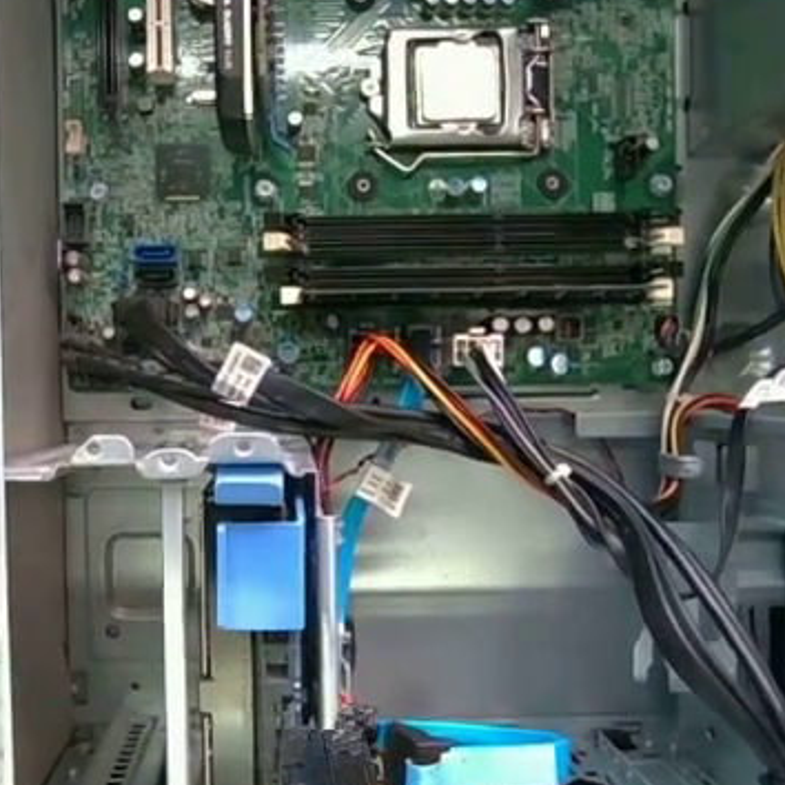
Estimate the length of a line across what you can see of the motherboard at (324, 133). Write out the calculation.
Actual size: about 24.3 cm
Edge pixels: (63, 133), (675, 133)
Size in the image = 675 - 63 = 612 px
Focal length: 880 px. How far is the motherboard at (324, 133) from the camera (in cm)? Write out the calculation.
Distance from the camera = focal length * actual size / size in the image = 880 * 24.3 / 612 = 34.9 cm
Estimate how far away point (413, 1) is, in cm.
34.6
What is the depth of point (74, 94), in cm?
34.7
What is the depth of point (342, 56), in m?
0.35
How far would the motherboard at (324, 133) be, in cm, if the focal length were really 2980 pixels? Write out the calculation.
Distance from the camera = focal length * actual size / size in the image = 2980 * 24.3 / 612 = 118.3 cm
